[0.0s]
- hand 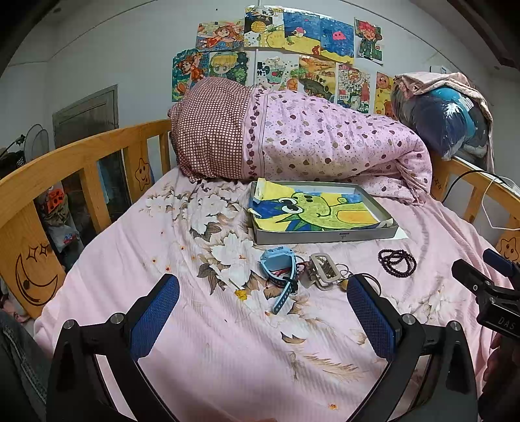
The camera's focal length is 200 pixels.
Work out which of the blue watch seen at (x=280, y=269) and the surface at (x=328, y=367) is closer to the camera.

The surface at (x=328, y=367).

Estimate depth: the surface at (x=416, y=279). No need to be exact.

29cm.

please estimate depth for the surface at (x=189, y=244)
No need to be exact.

36cm.

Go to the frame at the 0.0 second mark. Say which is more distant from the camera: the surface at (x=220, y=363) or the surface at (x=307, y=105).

The surface at (x=307, y=105).

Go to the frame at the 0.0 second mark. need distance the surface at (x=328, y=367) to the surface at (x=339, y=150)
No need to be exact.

54cm.

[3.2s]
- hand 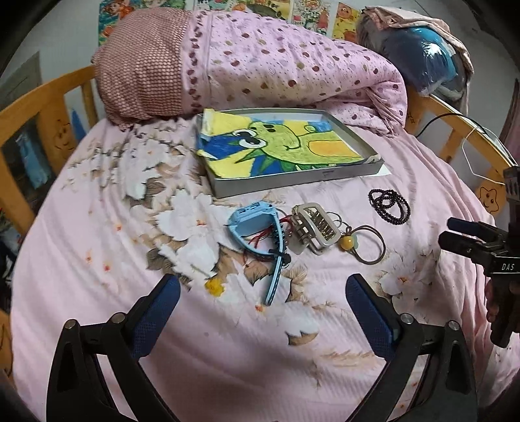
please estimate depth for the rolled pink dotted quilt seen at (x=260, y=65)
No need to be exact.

35cm.

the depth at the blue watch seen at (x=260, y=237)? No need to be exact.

24cm.

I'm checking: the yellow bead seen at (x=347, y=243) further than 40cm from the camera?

No.

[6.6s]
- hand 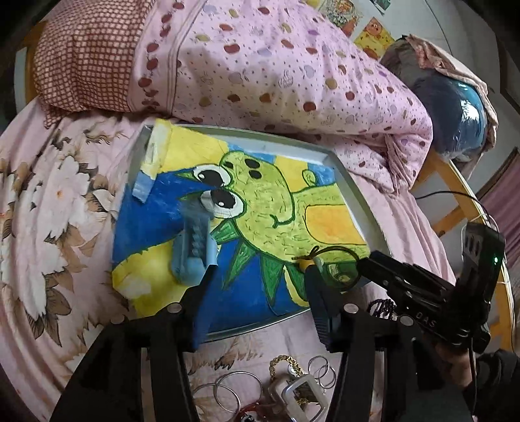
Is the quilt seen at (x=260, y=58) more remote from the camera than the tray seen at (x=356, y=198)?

No.

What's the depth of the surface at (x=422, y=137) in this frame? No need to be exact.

35cm.

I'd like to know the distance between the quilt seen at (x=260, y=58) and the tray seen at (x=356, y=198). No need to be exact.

28cm.

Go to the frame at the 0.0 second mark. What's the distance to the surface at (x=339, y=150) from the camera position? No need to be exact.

53cm.

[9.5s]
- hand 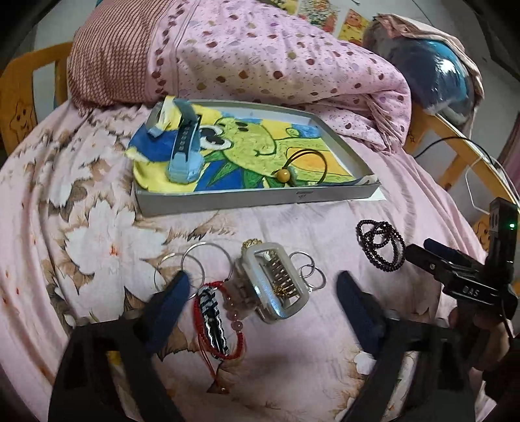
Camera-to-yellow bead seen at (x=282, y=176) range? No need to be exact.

26cm.

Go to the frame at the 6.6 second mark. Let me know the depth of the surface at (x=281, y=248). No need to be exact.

24cm.

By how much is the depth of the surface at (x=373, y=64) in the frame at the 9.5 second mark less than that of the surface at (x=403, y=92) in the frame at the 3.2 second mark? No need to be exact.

11cm.

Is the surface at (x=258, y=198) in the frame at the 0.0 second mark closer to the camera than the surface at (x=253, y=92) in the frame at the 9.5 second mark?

No.

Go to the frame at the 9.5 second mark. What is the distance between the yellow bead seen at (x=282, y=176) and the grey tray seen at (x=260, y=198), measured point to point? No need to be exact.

6cm.

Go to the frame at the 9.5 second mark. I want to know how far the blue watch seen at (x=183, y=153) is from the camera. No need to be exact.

20cm.

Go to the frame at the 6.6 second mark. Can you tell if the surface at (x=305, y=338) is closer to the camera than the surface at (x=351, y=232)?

Yes.

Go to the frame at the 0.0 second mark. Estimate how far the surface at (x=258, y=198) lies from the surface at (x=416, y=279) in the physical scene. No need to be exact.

43cm.

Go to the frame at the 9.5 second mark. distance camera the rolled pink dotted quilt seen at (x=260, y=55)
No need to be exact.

28cm.

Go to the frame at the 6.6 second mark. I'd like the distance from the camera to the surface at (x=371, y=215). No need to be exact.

32cm.

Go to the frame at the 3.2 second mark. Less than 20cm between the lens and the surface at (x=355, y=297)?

Yes.

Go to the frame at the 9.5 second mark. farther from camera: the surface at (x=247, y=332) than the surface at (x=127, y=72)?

No.

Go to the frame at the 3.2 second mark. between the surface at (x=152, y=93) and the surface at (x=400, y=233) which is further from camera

The surface at (x=152, y=93).

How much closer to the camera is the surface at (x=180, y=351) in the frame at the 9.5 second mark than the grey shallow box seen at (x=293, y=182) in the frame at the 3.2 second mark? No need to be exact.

19cm.

